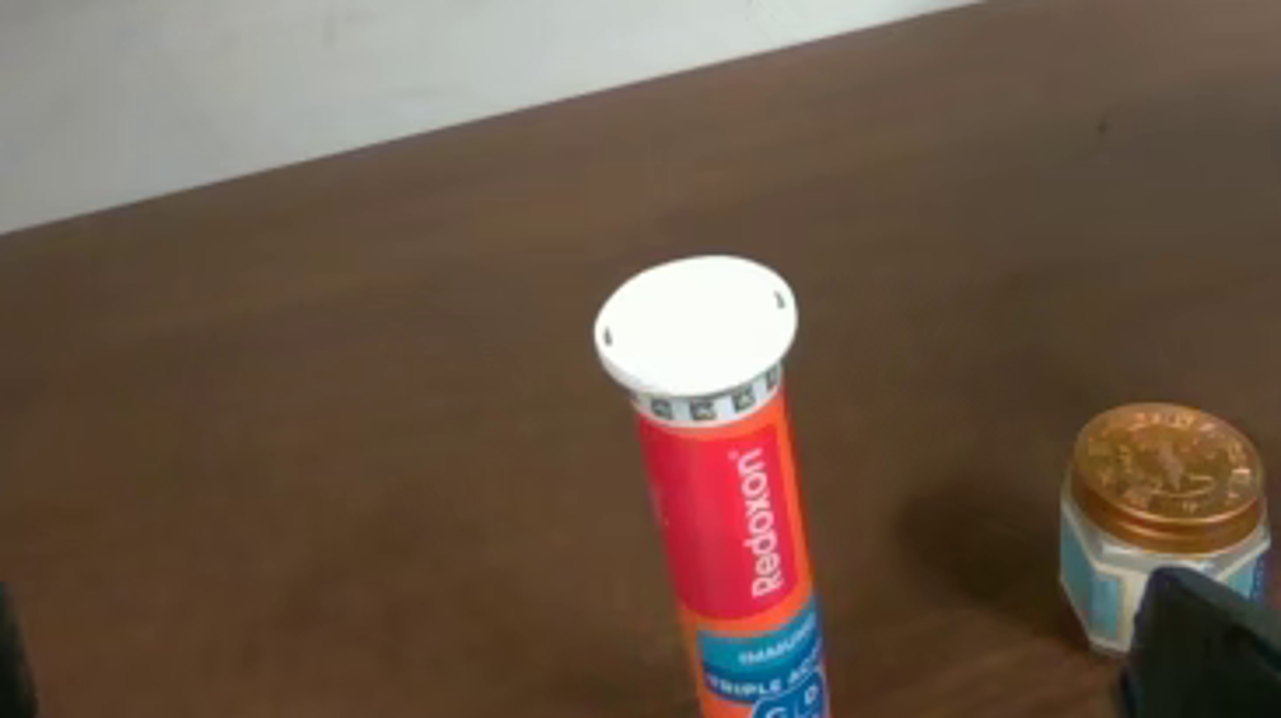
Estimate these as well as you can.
the white cap real width - 3.2 centimeters
closest between the small gold-lidded jar and the white cap - The white cap
